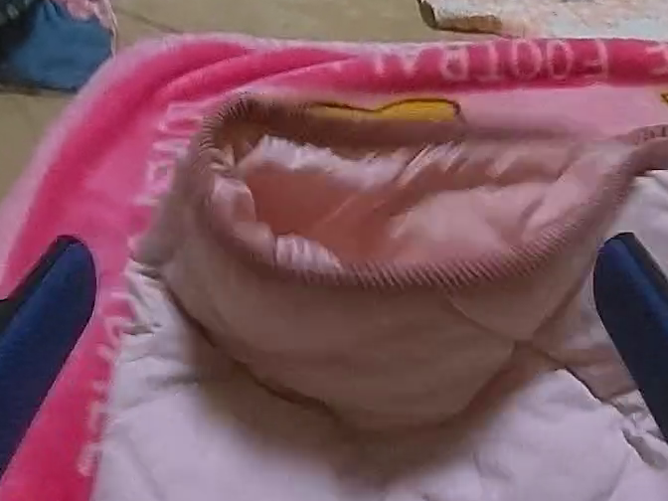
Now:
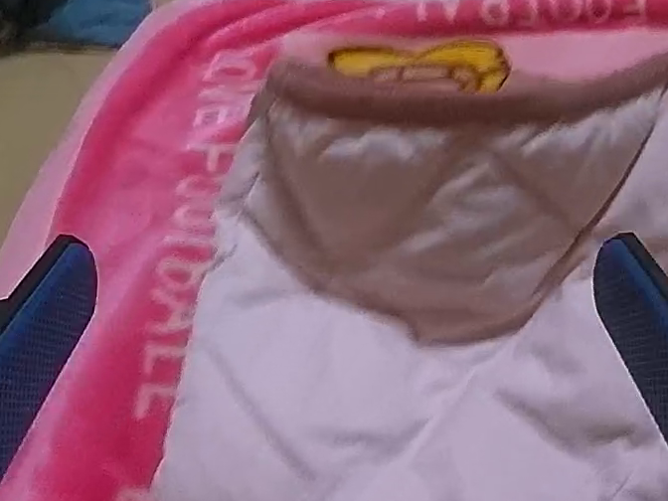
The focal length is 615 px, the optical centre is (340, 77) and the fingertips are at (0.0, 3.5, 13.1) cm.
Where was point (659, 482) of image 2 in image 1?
out of view
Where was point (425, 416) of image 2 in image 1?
out of view
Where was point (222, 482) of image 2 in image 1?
out of view
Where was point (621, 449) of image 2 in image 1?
out of view
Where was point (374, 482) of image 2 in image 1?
out of view
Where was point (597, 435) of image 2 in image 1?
out of view
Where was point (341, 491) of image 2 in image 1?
out of view
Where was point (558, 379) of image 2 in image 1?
[487, 486]
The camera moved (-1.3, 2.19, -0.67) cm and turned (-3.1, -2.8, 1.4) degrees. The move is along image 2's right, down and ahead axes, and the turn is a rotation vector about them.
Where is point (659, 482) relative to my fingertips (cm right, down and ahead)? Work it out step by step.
Same point in image 1: out of view, so can't triangulate
Depth: about 14.5 cm
Right of the camera: about 10.3 cm
Down from the camera: about 13.0 cm
From the fingertips = (right, down, depth) - fingertips = (10.3, 13.0, 14.5) - (0.0, 3.5, 13.1) = (10.3, 9.5, 1.4) cm
Between the fingers? no
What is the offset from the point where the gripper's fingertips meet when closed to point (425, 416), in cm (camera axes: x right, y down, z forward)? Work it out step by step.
Same point in image 1: out of view, so can't triangulate
Depth: about 18.8 cm
Right of the camera: about 3.0 cm
Down from the camera: about 11.7 cm
From the fingertips = (right, down, depth) - fingertips = (3.0, 11.7, 18.8) - (0.0, 3.5, 13.1) = (3.0, 8.2, 5.7) cm
Between the fingers? no
